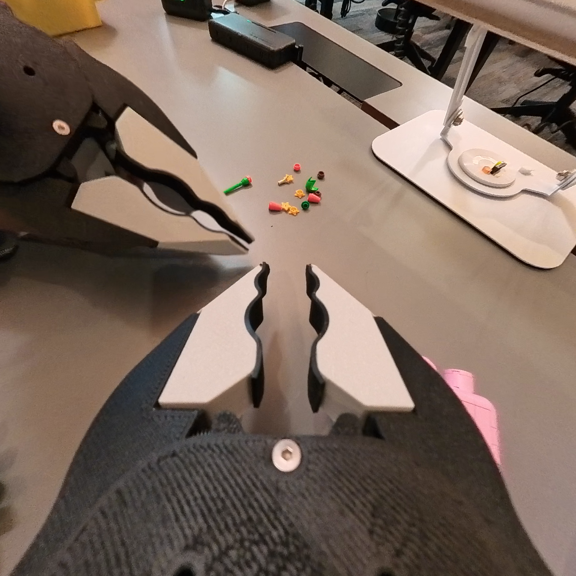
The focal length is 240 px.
<question>In three-dimensional space, how far apart are pixel [337, 43] and pixel [454, 61], in centimetres?</question>
<answer>260.7</answer>
<question>In three-dimensional space, how far apart are pixel [200, 416] and pixel [89, 280], in centimetres?</question>
<answer>17.9</answer>
<question>In three-dimensional space, how far apart are pixel [427, 105] and pixel [172, 338], in centimetres?</question>
<answer>45.4</answer>
<question>Depth reading at pixel [200, 416], in centimetres?</question>
<answer>6.2</answer>
